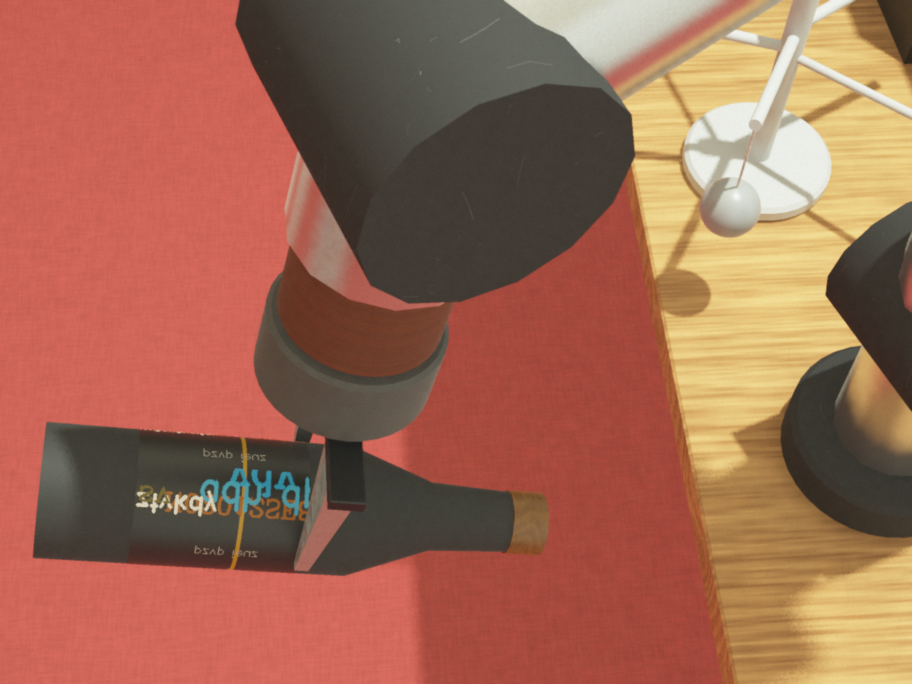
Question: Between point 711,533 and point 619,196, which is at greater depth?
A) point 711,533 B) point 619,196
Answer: B

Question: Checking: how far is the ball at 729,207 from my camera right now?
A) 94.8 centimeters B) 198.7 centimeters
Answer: A

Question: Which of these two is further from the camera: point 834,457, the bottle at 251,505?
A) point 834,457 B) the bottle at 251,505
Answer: A

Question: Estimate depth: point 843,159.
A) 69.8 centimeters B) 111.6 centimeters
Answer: B

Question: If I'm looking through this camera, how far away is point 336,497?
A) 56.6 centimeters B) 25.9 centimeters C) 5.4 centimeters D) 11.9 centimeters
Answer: A

